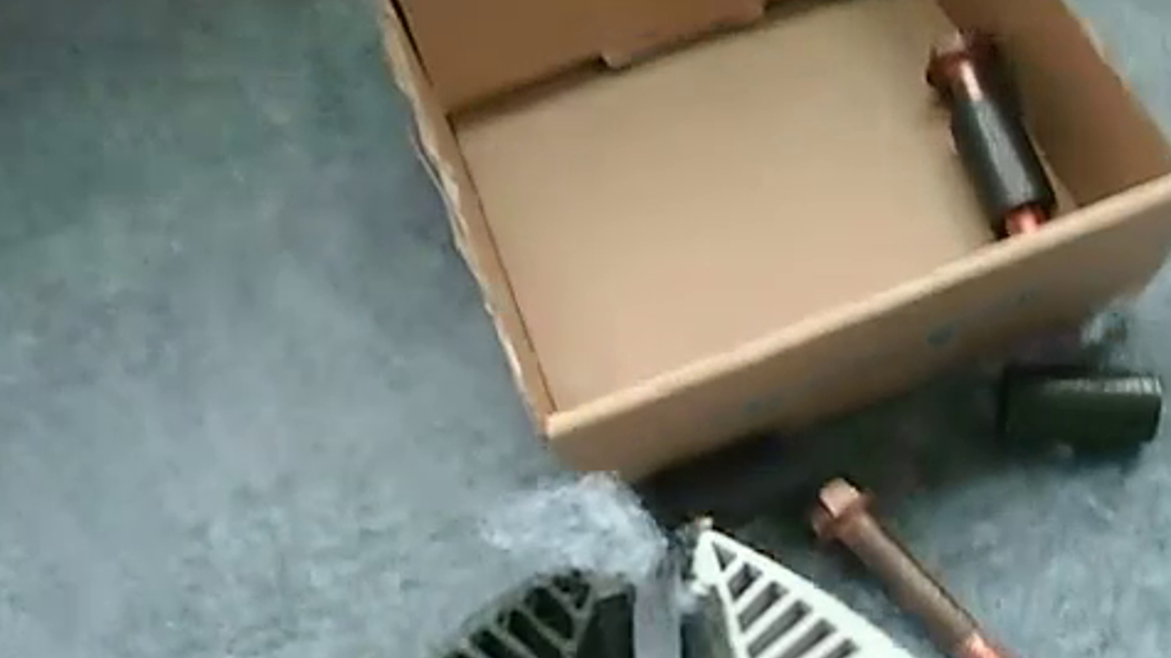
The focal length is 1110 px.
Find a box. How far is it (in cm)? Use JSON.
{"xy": [869, 329], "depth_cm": 23.3}
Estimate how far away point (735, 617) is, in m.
0.12
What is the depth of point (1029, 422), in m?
0.26
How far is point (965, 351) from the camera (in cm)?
26.8
